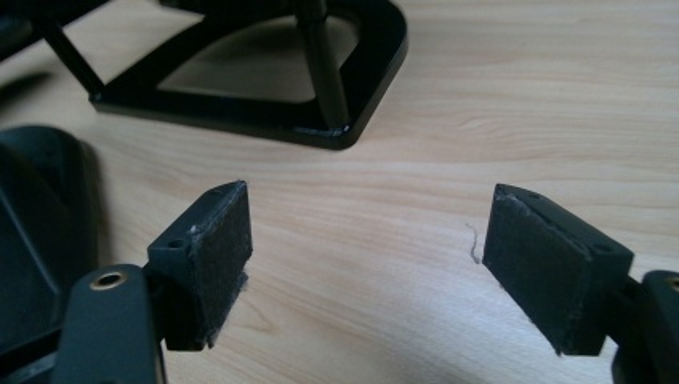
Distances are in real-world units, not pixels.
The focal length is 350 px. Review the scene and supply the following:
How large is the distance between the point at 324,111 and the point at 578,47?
0.19 m

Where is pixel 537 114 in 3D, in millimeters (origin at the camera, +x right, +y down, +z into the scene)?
(119, -46, 208)

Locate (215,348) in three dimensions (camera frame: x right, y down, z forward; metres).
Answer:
(-0.054, 0.068, 0.150)

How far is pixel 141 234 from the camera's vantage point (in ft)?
0.67

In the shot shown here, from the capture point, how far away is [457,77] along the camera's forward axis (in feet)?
0.82

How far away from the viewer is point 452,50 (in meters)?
0.27

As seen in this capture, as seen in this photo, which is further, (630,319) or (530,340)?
(530,340)

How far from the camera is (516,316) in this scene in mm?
136

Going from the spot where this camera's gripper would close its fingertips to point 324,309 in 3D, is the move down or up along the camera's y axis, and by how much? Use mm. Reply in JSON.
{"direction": "down", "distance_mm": 45}

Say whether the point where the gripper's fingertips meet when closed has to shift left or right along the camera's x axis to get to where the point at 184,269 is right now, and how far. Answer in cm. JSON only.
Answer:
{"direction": "left", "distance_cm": 3.9}

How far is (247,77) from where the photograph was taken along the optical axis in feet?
1.01

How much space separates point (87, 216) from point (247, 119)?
0.11 metres

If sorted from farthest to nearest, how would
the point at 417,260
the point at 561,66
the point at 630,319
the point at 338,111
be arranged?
the point at 561,66, the point at 338,111, the point at 417,260, the point at 630,319

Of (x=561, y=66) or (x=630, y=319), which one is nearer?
(x=630, y=319)

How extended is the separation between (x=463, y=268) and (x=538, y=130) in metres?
0.10

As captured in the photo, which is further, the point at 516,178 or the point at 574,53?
the point at 574,53

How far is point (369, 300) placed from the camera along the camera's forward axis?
0.15m

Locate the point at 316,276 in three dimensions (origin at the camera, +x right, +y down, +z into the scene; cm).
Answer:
(-1.1, 4.0, 16.5)

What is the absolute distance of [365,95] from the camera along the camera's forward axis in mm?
233

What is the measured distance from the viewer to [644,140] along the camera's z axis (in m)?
0.18

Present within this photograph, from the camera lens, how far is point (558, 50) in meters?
0.25

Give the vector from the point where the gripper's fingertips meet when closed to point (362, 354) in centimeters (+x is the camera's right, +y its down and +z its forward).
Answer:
(0.1, 5.8, 2.5)

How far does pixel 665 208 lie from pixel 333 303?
152 millimetres

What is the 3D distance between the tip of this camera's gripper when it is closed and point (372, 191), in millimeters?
81

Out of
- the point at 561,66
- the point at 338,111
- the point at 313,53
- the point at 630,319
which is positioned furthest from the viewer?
the point at 561,66

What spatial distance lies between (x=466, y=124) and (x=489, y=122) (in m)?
0.01

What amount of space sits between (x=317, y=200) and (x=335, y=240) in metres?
0.03
